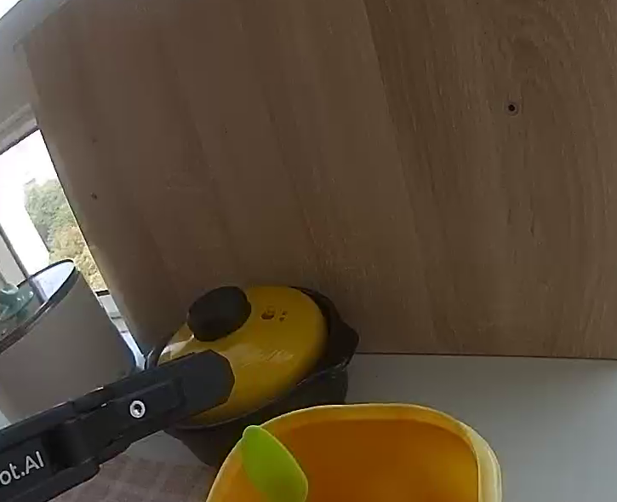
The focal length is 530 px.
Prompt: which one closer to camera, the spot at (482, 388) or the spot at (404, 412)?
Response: spot at (404, 412)

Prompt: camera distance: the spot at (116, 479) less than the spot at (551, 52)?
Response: nope

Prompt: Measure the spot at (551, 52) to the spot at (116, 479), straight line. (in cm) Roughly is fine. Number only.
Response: 49

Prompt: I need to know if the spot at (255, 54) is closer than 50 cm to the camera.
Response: yep

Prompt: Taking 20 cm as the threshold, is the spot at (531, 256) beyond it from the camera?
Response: yep

